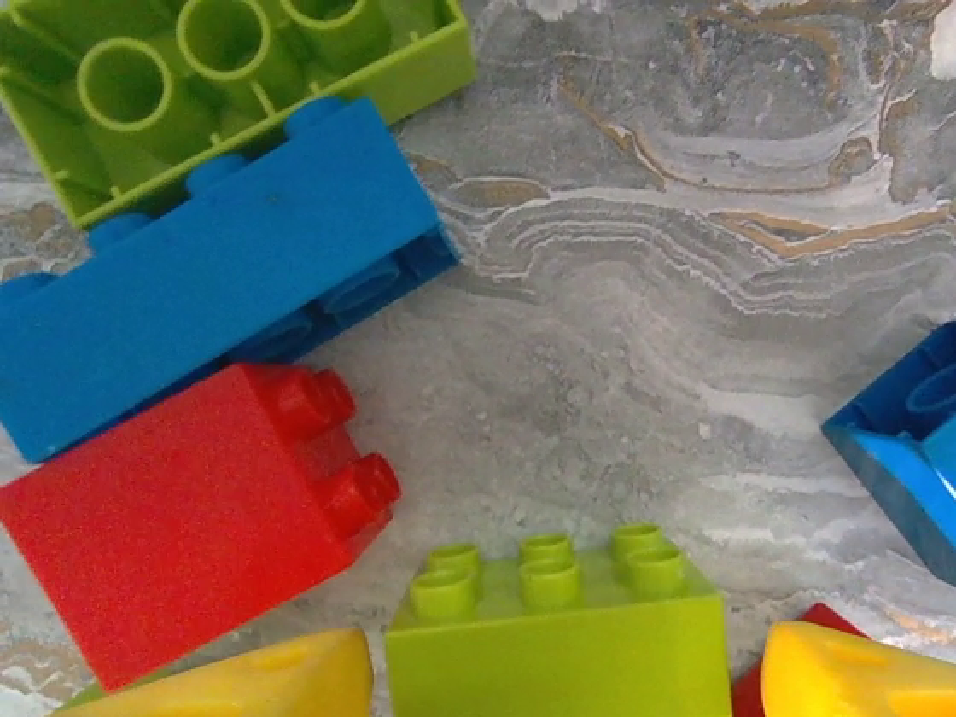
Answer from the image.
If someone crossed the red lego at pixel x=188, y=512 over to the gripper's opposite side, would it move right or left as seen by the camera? Right.
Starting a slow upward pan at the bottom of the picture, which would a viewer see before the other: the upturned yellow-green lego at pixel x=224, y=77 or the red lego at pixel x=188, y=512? The red lego.
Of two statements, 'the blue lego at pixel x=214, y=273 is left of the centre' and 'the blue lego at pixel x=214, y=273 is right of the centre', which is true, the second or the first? The first.
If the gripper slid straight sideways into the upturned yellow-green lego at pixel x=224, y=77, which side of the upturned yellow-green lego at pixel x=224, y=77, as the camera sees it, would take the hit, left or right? Right.
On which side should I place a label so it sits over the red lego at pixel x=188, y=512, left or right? Left.
